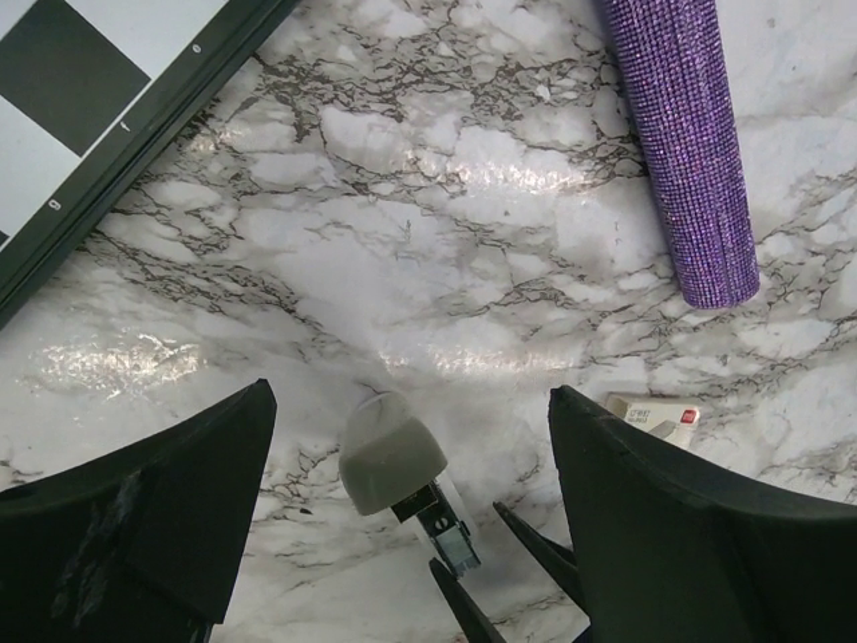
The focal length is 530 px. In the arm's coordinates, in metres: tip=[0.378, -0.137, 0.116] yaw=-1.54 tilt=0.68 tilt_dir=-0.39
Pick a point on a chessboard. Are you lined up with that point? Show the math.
Chessboard: pixel (105, 77)
Going straight down, the gripper lands at: (351, 317)
Error right in the picture ≈ -0.081 m
Error up in the picture ≈ 0.093 m
Picture right, in the arm's axes = (cos(yaw), sin(yaw)) = (cos(-1.54), sin(-1.54)) = (0.031, -1.000)
Picture up, in the arm's axes = (-sin(yaw), cos(yaw)) = (1.000, 0.031)
Move = error right × picture right + error up × picture up = -0.081 × (0.031, -1.000) + 0.093 × (1.000, 0.031) = (0.090, 0.084) m
Target = tip + move = (0.378, -0.137) + (0.090, 0.084) = (0.468, -0.053) m
Length of the move = √(0.090² + 0.084²) = 0.123 m
Lined up (within 0.02 m)? 0.123 ≥ 0.02, so no
